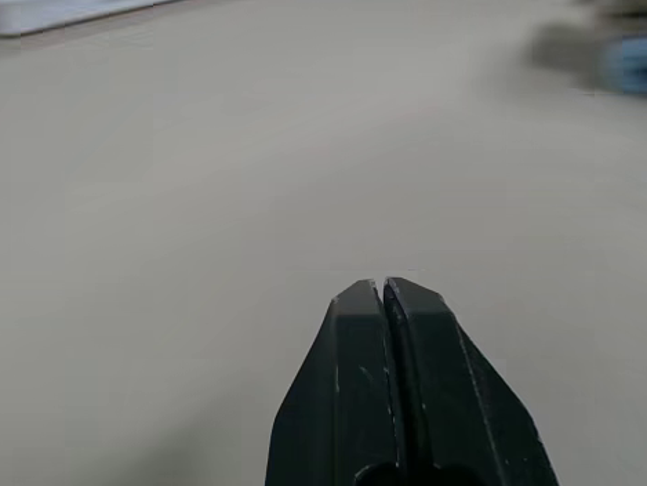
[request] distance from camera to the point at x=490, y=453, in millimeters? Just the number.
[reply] 59
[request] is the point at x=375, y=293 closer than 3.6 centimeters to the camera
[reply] No
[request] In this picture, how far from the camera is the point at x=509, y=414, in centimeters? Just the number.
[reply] 6.4
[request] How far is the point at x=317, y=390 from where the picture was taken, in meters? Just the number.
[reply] 0.067
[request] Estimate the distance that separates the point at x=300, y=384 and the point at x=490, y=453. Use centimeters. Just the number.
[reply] 2.4
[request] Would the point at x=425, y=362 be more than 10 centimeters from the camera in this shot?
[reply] No
